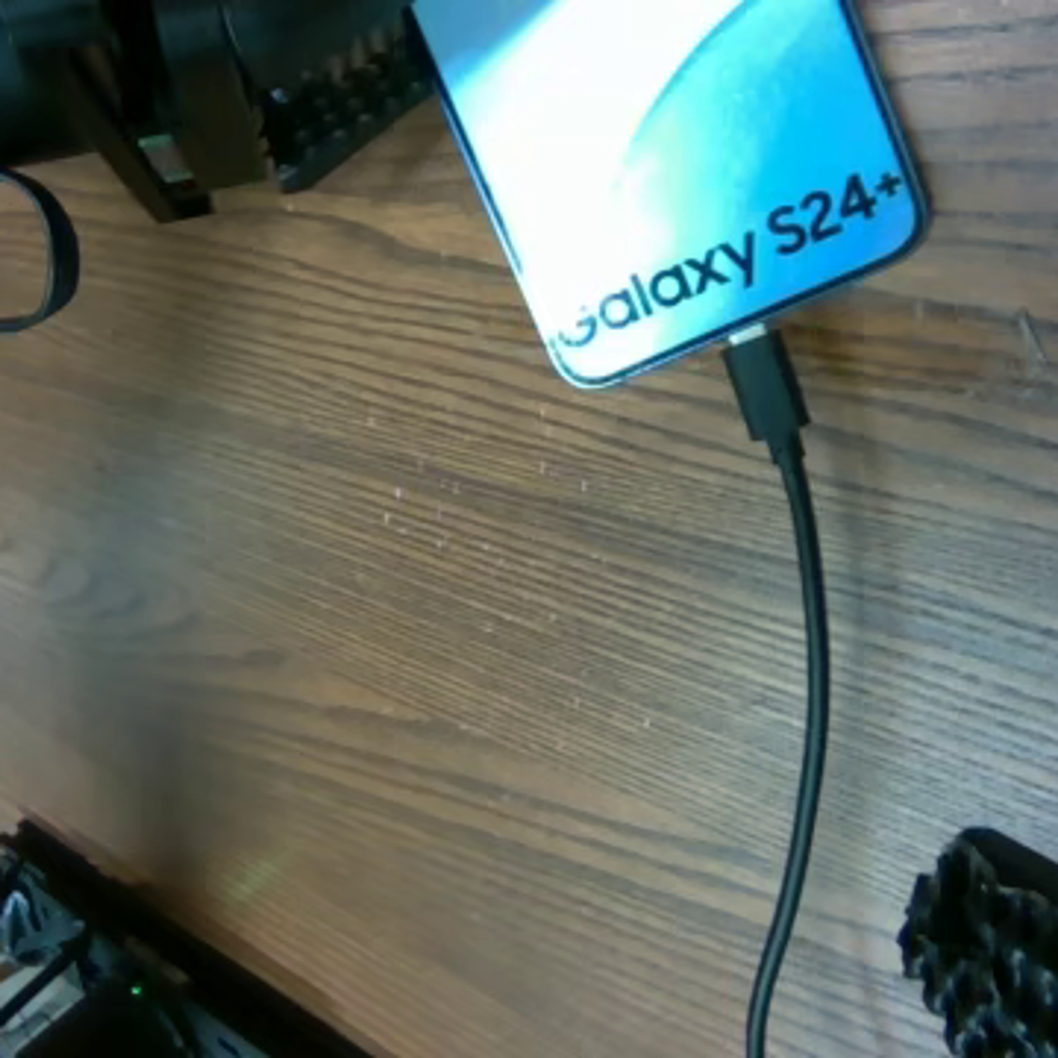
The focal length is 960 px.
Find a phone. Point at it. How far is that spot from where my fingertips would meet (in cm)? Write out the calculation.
Where the fingertips would meet: at (477, 874), depth ≈ 9.5 cm
Phone: at (680, 136), depth ≈ 18.3 cm
Forward = object depth - fingertip depth = 18.3 - 9.5 = 8.8 cm
Right of the fingertips ≈ 3.9 cm
Down from the fingertips ≈ -10.9 cm
Total distance = √(forward² + right² + down²) = √(8.8² + 3.9² + (-10.9)²) = 14.5 cm
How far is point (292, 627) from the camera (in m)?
0.344
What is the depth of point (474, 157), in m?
0.199
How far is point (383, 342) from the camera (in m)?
0.270
